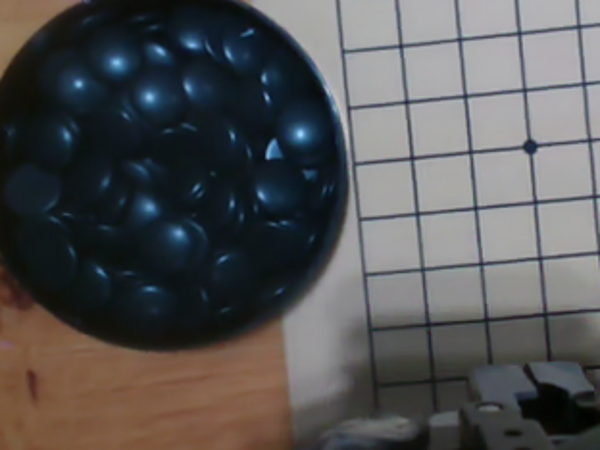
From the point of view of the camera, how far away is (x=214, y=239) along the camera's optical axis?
321 millimetres

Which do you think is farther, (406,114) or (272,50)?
(406,114)

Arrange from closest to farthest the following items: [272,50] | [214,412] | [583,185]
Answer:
[272,50]
[583,185]
[214,412]

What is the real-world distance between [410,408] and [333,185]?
0.104 m

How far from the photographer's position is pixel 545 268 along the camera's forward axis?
34.3 centimetres

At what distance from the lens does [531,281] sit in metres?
0.344

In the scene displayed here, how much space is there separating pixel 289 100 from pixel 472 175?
0.084 metres

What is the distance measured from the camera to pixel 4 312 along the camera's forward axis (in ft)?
1.212

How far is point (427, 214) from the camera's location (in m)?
0.348

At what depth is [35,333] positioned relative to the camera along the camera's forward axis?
369mm

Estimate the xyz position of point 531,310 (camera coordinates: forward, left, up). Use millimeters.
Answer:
(345, -93, -35)

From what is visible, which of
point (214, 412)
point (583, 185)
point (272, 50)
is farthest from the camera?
point (214, 412)

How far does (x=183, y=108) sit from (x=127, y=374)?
4.57 inches

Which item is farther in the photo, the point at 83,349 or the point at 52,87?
the point at 83,349

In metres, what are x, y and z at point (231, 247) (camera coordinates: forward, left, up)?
(0.320, 0.025, -0.008)

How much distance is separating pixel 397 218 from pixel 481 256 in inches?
1.48

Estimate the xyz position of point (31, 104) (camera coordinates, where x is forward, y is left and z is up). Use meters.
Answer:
(0.325, 0.097, 0.044)

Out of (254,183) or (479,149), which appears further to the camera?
(479,149)

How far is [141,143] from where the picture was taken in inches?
12.71

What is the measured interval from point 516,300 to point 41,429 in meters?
0.200

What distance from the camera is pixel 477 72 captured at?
13.44 inches

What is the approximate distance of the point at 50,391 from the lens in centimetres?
36.9
